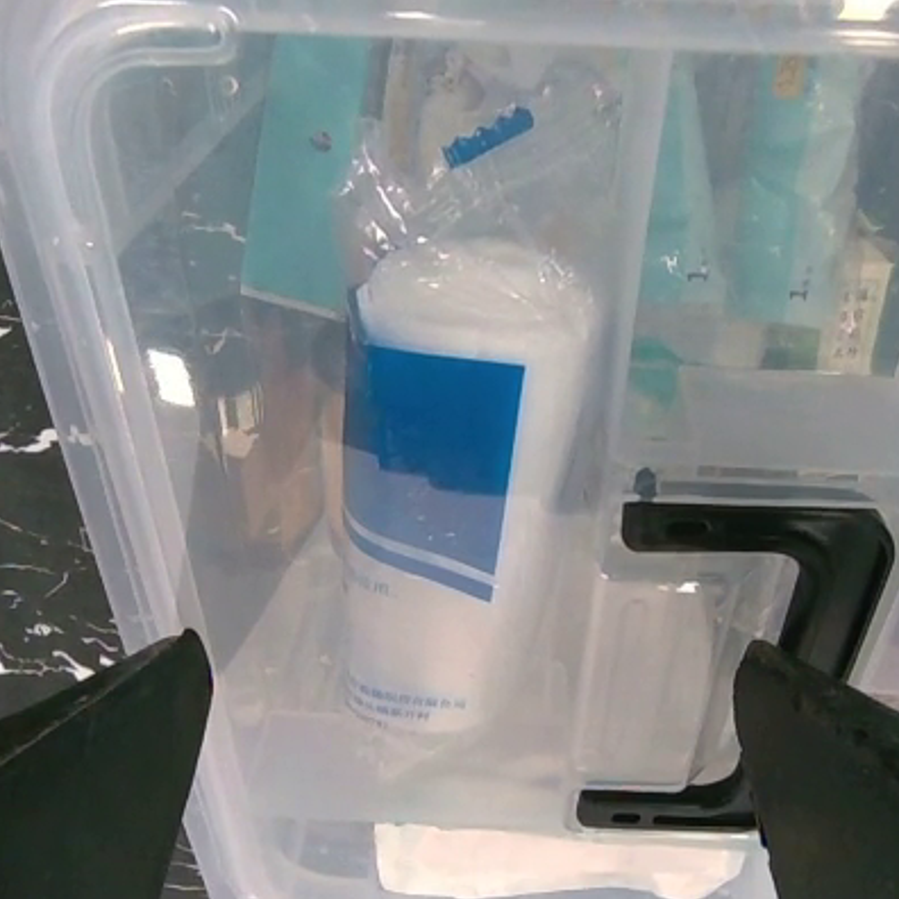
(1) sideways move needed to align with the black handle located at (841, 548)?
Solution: right: 5.4 cm
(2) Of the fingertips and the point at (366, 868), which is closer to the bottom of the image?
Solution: the point at (366, 868)
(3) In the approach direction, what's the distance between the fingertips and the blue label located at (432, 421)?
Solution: 0.6 cm
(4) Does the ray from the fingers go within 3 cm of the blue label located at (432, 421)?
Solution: no
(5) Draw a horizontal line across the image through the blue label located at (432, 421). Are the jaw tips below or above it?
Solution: below
